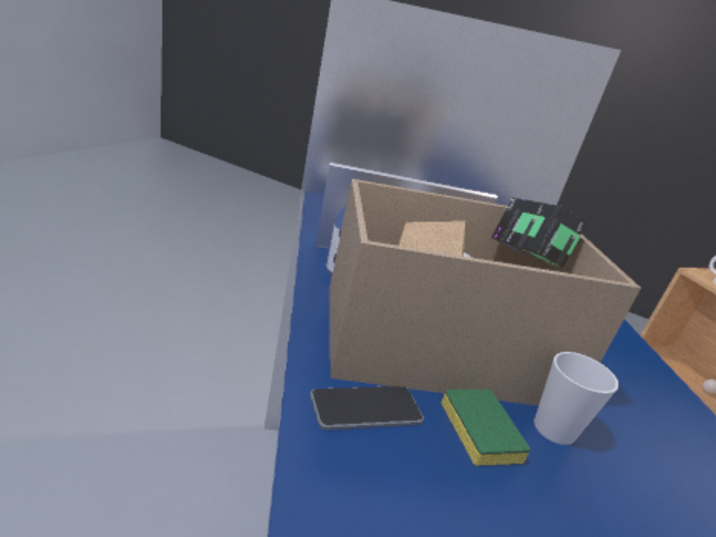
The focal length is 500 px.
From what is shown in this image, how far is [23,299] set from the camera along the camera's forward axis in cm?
220.8

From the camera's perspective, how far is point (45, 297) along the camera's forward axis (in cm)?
225.0

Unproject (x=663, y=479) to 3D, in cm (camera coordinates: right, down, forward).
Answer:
(41.1, 28.4, 68.6)

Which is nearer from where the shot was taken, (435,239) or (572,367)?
(572,367)

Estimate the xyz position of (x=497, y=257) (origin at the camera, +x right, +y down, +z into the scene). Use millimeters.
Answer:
(258, -20, 934)

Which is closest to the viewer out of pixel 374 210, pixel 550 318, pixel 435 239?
pixel 550 318

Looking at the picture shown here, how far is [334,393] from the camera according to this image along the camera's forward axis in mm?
685

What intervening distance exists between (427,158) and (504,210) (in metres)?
0.55

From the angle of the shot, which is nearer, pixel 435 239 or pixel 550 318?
pixel 550 318

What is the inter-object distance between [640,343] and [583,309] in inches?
16.69

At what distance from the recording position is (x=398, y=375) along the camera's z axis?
2.395ft

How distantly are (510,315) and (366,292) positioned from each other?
20.1 centimetres

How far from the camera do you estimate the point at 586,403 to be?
0.66m

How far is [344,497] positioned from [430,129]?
3.437 ft

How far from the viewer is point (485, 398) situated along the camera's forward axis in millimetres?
717

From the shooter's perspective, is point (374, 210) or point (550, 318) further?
point (374, 210)

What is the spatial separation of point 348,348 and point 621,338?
62.7cm

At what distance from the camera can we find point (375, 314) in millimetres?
678

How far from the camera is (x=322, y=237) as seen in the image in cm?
108.9

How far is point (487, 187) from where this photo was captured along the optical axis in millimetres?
1449

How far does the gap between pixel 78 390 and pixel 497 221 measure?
5.446 feet

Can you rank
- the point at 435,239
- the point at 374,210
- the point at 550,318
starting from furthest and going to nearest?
the point at 374,210
the point at 435,239
the point at 550,318

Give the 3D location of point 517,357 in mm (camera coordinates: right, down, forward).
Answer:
(229, 127, 725)
